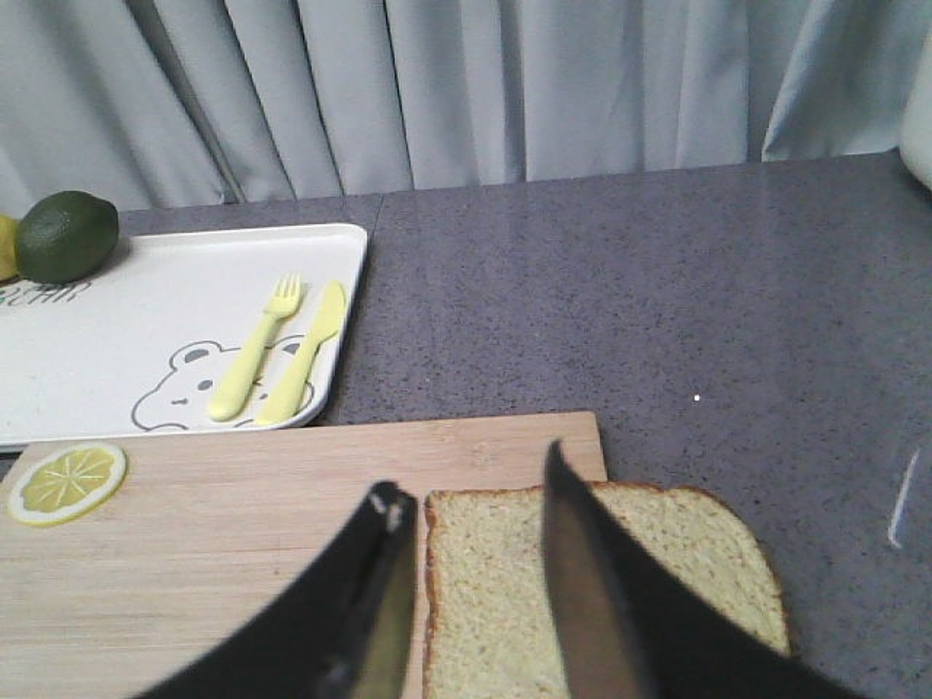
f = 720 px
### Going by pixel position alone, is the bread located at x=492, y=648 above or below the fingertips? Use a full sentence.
In the image, the bread located at x=492, y=648 is below the fingertips.

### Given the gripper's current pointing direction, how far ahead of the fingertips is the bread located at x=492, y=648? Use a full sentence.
The bread located at x=492, y=648 lies ahead of the gripper tips, along the gripper axis, by 121 millimeters.

